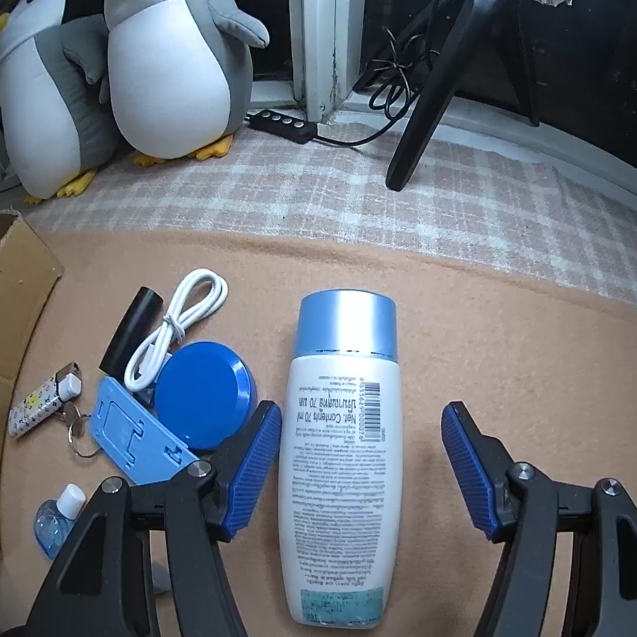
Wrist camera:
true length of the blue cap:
4.0cm.
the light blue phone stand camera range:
11.3cm.
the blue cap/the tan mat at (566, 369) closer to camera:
The blue cap.
